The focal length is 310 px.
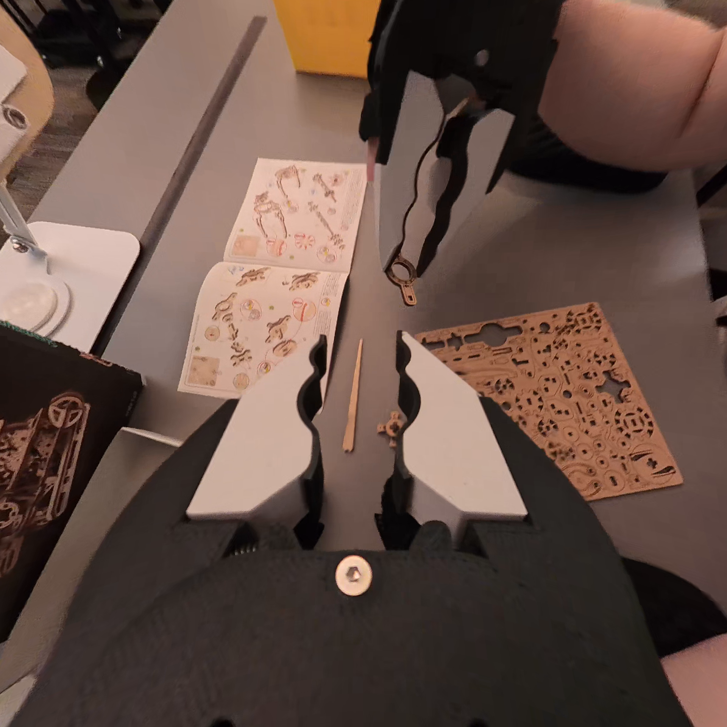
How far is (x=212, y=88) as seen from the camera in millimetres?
434

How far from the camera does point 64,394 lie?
220 millimetres

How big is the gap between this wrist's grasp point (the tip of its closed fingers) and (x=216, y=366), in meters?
0.196

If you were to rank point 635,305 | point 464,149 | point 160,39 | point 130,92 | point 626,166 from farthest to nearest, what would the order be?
point 160,39, point 130,92, point 626,166, point 635,305, point 464,149

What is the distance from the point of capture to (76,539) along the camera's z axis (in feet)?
0.764

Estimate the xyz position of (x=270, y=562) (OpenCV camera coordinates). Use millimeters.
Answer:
(-16, 34, 52)

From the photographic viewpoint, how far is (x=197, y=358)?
0.292 m

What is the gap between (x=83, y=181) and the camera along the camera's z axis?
389 mm

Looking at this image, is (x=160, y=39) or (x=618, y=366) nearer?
(x=618, y=366)

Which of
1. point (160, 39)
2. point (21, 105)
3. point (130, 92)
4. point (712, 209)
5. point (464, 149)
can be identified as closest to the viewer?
point (464, 149)

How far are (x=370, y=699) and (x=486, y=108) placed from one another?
0.245m

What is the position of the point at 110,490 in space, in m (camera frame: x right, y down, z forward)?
(-0.210, 0.105, 0.253)

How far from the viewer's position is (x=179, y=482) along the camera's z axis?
69 mm

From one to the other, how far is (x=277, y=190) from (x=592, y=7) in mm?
308

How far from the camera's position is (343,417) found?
275 millimetres

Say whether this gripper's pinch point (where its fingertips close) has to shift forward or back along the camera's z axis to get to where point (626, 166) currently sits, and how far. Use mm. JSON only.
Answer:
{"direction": "forward", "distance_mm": 161}

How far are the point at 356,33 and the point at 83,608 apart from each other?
1.814 feet

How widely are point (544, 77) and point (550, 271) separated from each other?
18.2 centimetres

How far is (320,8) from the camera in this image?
1.175 ft

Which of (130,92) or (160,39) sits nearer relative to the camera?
(130,92)

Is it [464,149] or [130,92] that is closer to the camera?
[464,149]

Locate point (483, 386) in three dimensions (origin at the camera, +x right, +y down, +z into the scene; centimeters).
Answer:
(10.8, 2.0, 27.5)

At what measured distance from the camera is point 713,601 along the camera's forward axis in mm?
207

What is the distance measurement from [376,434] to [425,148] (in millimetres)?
208

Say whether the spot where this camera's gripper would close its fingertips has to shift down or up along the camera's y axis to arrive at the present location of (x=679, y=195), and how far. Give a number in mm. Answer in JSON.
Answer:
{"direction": "up", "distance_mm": 168}

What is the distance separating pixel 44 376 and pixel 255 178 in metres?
0.300

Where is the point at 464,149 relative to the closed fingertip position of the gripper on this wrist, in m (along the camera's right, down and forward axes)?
(0.059, -0.110, 0.025)
